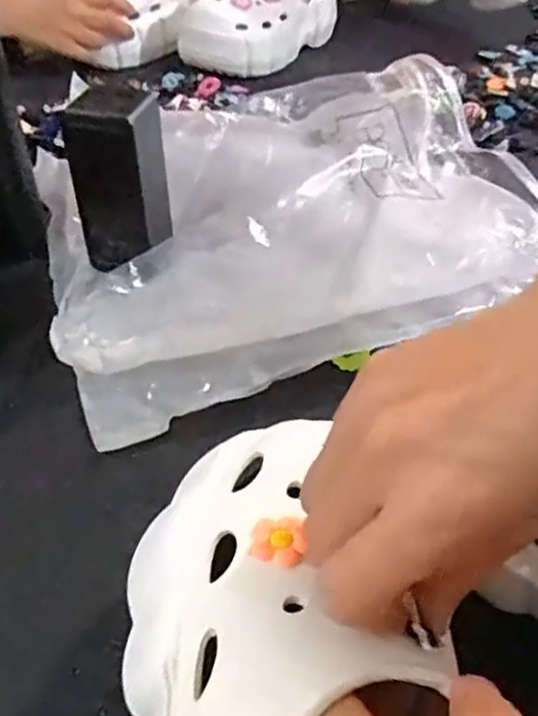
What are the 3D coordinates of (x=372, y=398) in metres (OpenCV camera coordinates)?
(0.031, 0.012, 0.208)

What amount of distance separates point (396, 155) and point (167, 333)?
24.9 cm

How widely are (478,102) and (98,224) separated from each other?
0.449 metres

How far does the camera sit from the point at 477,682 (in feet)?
0.650

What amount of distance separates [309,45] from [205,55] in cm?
15.9

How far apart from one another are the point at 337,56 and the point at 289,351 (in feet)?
2.051

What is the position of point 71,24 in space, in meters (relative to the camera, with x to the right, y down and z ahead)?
(-0.212, -0.358, 0.745)

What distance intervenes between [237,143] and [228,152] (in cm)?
1.2

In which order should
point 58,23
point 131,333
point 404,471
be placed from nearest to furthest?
point 404,471 → point 131,333 → point 58,23

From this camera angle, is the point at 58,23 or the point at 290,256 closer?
the point at 290,256

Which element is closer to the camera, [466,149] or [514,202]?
[514,202]

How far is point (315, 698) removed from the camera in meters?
0.202

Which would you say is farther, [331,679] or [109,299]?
[109,299]

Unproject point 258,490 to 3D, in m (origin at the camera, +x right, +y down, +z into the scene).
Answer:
(-0.004, 0.054, 0.279)

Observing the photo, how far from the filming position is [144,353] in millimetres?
442

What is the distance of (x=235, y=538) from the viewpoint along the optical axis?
0.865 feet

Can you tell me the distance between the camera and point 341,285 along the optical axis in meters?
0.463

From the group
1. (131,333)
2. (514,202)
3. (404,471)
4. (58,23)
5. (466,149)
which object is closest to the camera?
(404,471)

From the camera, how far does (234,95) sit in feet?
2.471

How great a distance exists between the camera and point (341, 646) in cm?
21.6

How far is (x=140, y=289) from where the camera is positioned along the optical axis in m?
0.477

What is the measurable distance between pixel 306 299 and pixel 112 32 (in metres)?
0.495

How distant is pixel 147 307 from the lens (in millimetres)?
464
